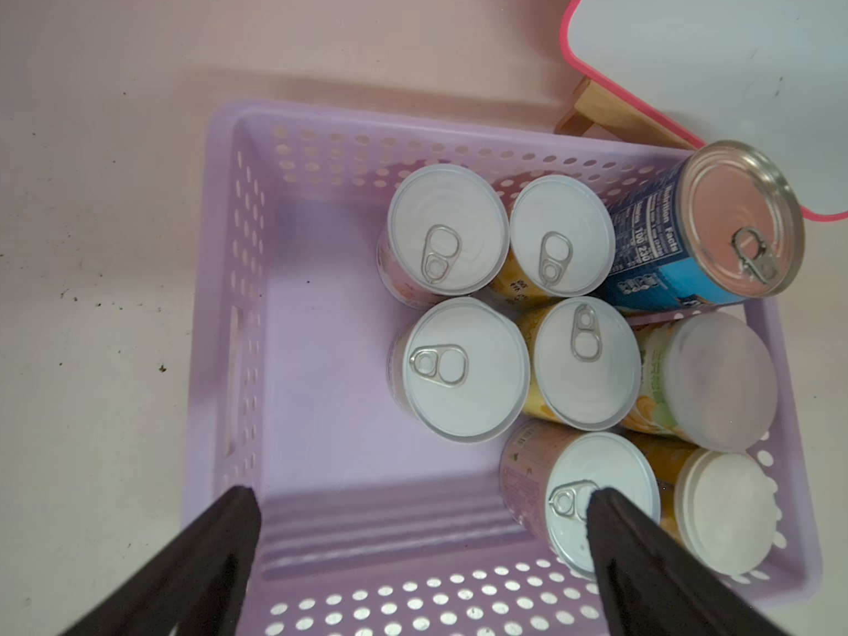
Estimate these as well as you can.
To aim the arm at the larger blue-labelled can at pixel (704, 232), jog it 5.9 inches to the right and 1.1 inches up.
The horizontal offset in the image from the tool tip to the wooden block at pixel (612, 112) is 5.5 inches to the right.
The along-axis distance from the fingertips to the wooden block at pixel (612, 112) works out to 9.3 inches.
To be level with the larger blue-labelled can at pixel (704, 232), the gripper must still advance 5.1 inches.
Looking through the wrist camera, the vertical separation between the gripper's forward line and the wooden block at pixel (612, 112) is 3.2 inches up.
